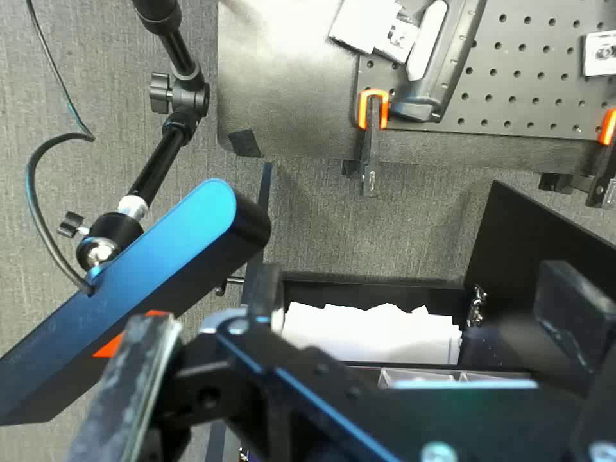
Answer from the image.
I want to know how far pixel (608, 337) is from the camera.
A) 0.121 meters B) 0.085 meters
A
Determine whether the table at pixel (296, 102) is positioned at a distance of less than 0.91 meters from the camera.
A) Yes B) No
A
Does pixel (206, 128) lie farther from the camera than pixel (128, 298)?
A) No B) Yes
B
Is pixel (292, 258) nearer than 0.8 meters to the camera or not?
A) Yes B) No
B
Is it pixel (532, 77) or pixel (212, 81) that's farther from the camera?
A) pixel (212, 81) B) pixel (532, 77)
A
